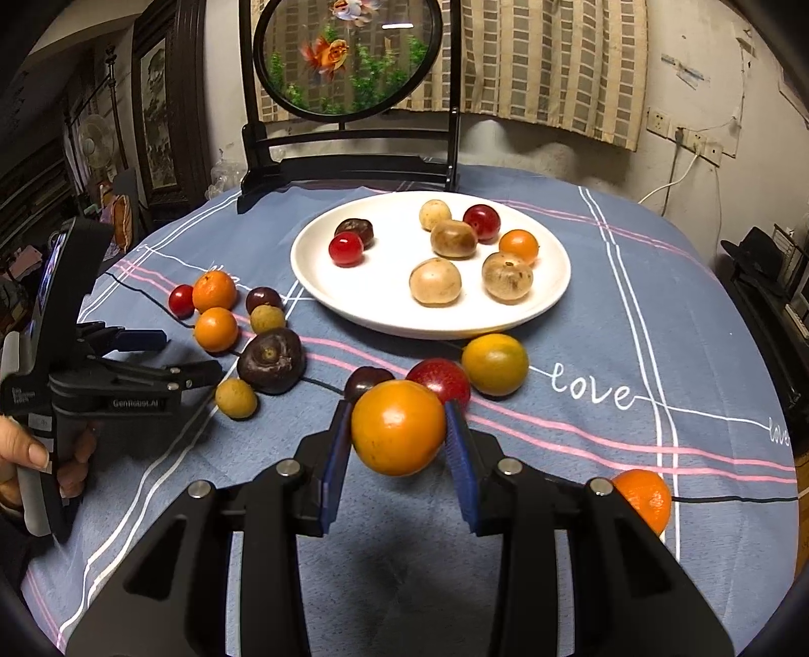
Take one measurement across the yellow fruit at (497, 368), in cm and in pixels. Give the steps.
Physical size ≈ 3.9 cm
Edges: (485, 335), (508, 395)
Apparent size = √((508 - 485)² + (395 - 335)²) = 64 px
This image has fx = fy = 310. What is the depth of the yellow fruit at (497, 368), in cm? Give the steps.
Depth = focal length · physical size / apparent size = 310 · 3.9 / 64 = 18.9 cm
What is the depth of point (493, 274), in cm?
23.2
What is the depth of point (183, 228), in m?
0.397
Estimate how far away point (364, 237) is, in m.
0.301
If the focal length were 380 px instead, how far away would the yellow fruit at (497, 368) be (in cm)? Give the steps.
Depth = focal length · physical size / apparent size = 380 · 3.9 / 64 = 23.2 cm
